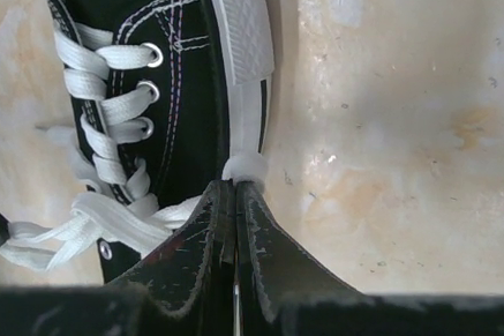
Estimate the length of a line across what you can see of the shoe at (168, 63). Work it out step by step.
True size ≈ 7.6 cm
Opposite edges: (58, 51), (270, 75)
Apparent size = √((270 − 58)² + (75 − 51)²) = 213 px
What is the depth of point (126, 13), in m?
0.168
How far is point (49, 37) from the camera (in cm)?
25.7
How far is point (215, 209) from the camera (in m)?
0.115
